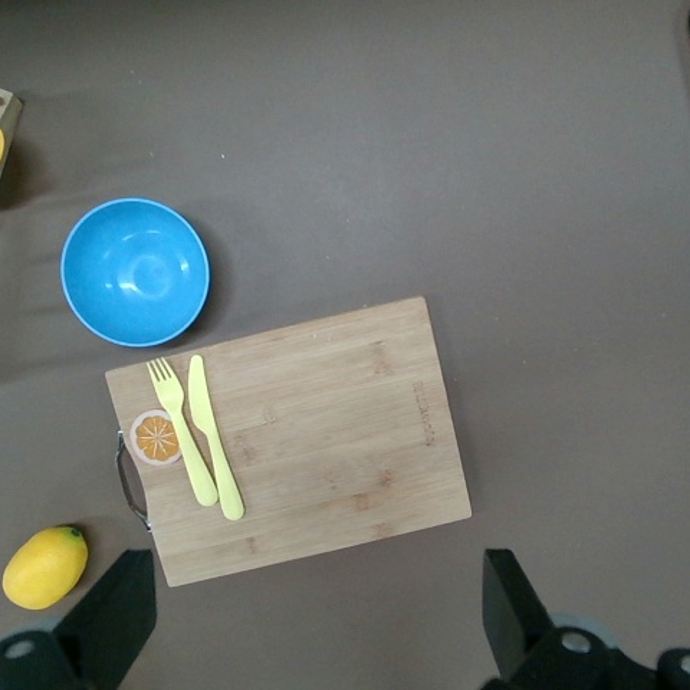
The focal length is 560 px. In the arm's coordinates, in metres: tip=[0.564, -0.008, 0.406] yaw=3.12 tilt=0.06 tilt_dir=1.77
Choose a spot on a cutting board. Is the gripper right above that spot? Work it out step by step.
Cutting board: at (332, 410)
Where the gripper would land: (340, 356)
Offset right in the image ≈ -0.009 m
Offset up in the image ≈ -0.055 m
Image right, in the arm's axes = (cos(yaw), sin(yaw)) = (cos(3.12), sin(3.12)) = (-1.000, 0.022)
Image up, in the arm's axes = (-sin(yaw), cos(yaw)) = (-0.022, -1.000)
Move = offset right × image right + offset up × image up = -0.009 × (-1.000, 0.022) + (-0.055) × (-0.022, -1.000) = (0.010, 0.055) m
New position = tip + move = (0.564, -0.008) + (0.010, 0.055) = (0.574, 0.047) m
Distance to move = √(0.010² + 0.055²) = 0.056 m
Lined up (within 0.02 m)? 0.056 ≥ 0.02, so no
